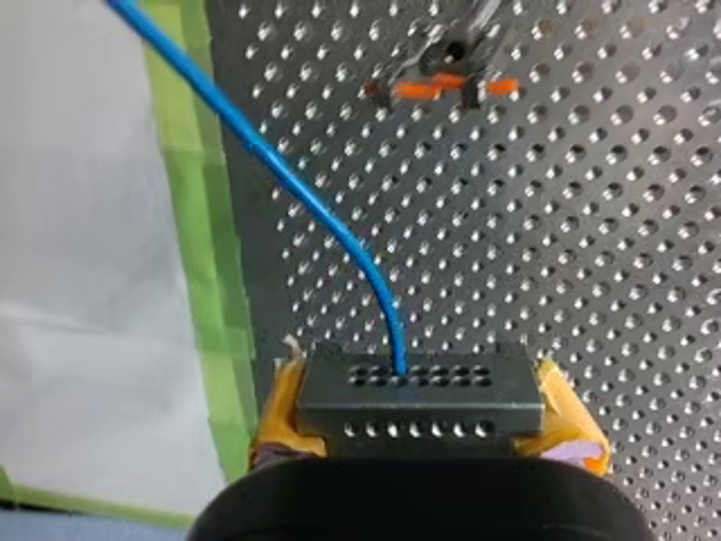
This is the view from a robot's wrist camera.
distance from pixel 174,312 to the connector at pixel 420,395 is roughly 39.6 centimetres
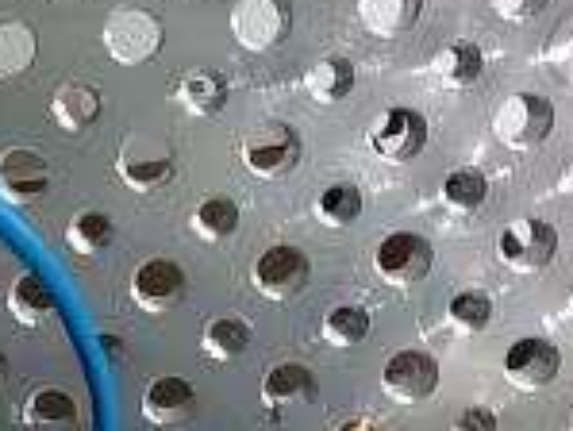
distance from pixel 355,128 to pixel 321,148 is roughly 0.6 centimetres
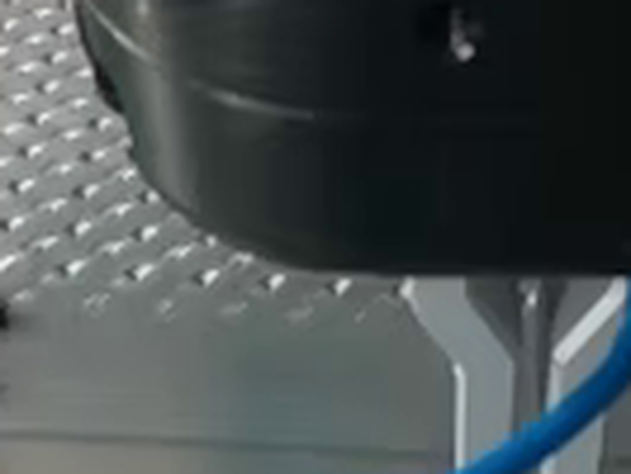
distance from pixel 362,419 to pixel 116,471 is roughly 6.8 centimetres
